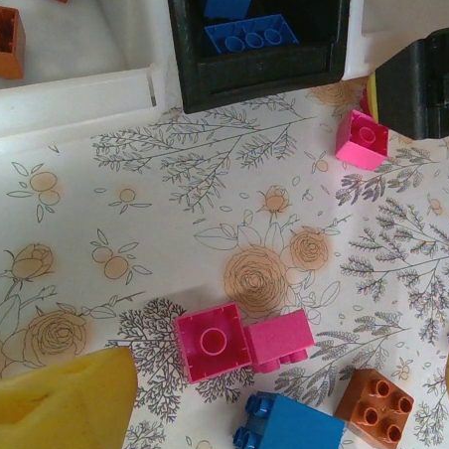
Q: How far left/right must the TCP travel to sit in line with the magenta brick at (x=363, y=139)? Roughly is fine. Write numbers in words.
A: right five centimetres
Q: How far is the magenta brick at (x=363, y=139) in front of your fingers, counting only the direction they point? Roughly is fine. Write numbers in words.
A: nineteen centimetres
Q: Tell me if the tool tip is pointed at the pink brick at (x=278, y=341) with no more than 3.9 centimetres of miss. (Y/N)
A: N
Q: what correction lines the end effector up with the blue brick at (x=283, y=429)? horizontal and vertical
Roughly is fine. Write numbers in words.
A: left zero centimetres, down nine centimetres
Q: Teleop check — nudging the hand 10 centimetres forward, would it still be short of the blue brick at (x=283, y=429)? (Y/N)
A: N
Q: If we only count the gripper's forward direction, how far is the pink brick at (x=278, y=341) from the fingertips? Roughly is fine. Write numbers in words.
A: eight centimetres
